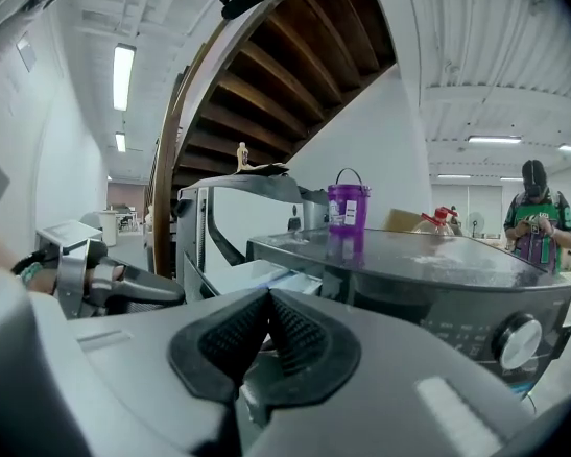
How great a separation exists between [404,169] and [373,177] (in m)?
0.307

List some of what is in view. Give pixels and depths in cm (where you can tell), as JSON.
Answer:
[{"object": "person", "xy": [534, 211]}, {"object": "machine", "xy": [425, 273]}, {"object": "drawer", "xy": [253, 275]}, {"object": "purple bucket", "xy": [349, 205], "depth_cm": 53.2}]

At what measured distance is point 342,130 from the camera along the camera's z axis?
144.6 centimetres

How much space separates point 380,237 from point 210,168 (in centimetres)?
163.4

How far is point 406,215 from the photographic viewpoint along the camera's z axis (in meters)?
1.017

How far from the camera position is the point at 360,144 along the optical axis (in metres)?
1.387

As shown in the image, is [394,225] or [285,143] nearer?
[394,225]

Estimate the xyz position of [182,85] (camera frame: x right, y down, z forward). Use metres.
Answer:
(-0.949, -1.330, 0.942)

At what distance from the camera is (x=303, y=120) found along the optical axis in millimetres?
1514

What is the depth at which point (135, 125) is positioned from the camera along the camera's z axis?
197.8 cm

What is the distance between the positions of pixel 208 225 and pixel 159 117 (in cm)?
307.5

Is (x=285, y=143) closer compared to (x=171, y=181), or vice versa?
(x=171, y=181)

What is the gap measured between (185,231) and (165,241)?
2.739 feet

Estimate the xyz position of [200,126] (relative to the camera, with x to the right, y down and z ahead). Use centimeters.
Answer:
(-72.2, -87.1, 108.3)

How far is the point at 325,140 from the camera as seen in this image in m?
1.567

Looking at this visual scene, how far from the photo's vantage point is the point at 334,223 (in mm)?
579

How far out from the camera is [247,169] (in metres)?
0.716

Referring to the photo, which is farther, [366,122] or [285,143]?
[285,143]
